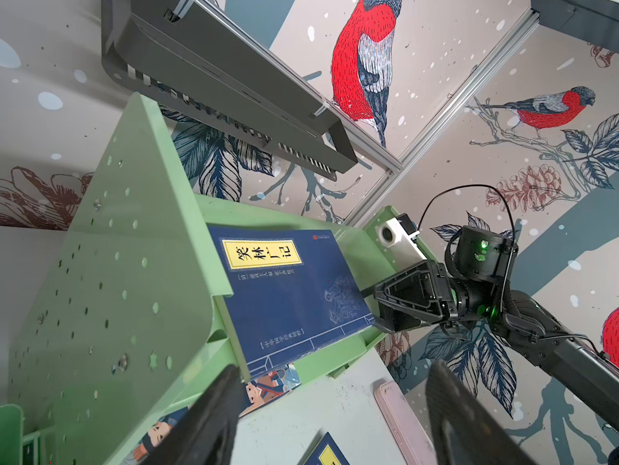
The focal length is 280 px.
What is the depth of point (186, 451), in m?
0.063
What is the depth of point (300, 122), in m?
0.565
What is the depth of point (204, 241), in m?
0.148
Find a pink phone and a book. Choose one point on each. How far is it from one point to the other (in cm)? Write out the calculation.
Pink phone: at (416, 448), depth ≈ 63.6 cm
Book: at (297, 305), depth ≈ 28.0 cm
Difference across the image ≈ 47.5 cm
Depth difference = 63.6 − 28.0 = 35.6 cm
Straight-line distance = √(difference across the image² + depth difference²) = √(47.5² + 35.6²) = 59.4 cm
